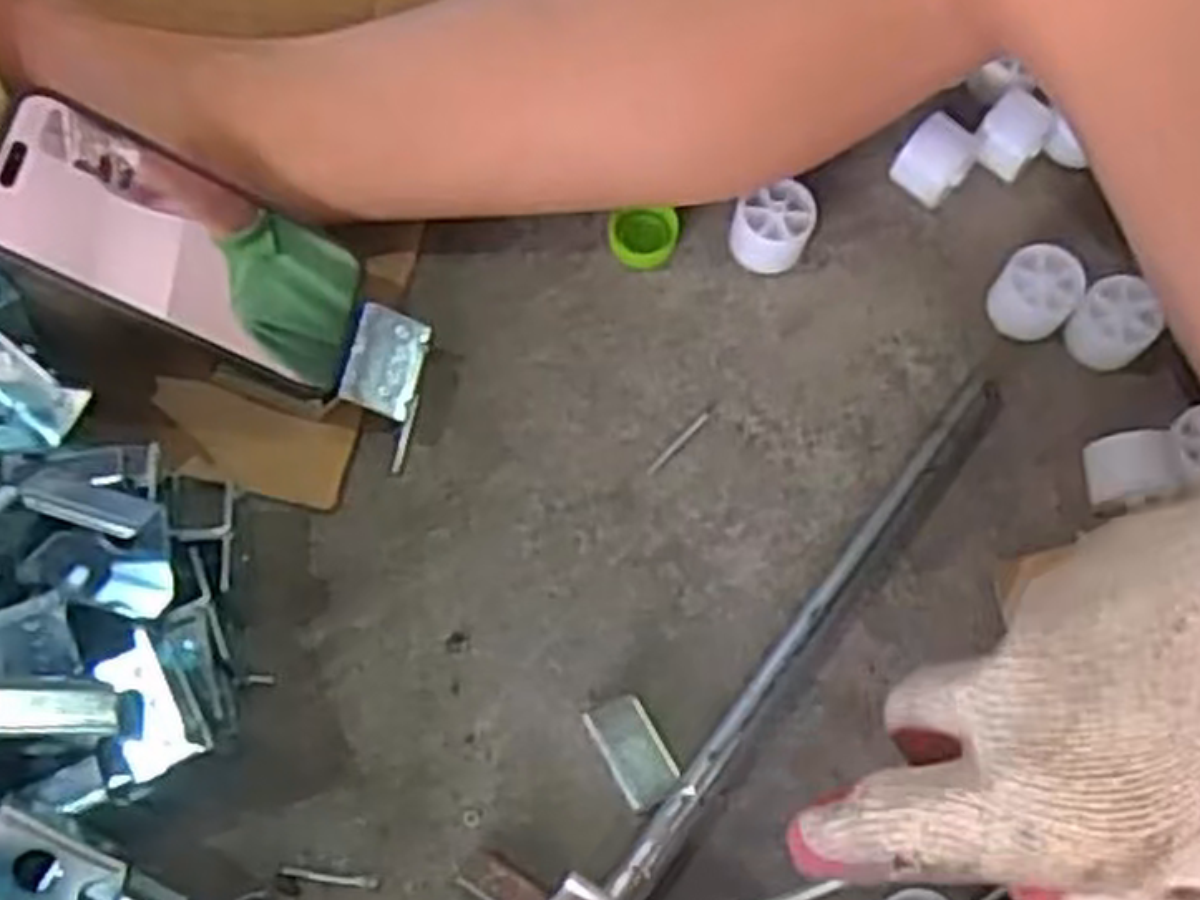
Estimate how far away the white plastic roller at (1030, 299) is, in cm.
55.7
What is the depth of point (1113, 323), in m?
0.545
